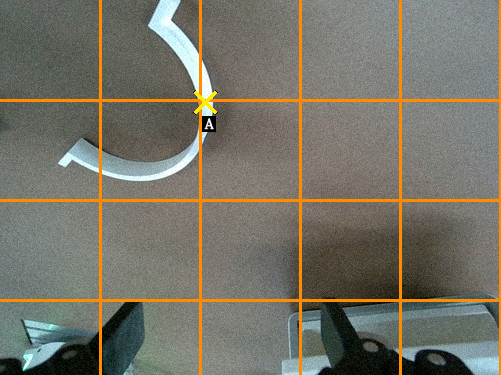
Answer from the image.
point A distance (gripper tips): 171 mm
